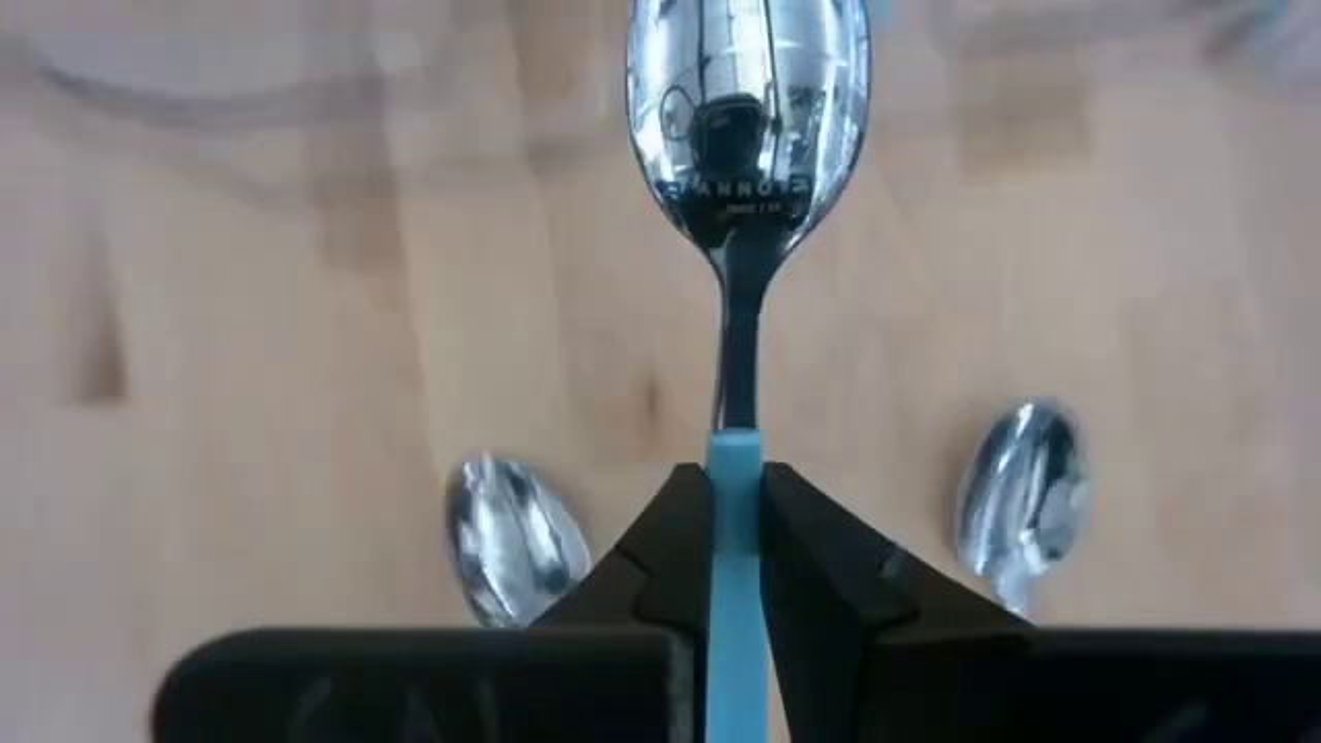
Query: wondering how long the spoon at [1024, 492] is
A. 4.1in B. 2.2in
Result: B. 2.2in
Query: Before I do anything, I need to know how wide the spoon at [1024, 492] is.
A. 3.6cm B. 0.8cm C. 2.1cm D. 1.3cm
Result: A. 3.6cm
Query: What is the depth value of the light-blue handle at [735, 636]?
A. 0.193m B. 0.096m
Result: B. 0.096m
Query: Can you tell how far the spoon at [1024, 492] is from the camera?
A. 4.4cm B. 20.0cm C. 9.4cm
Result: B. 20.0cm
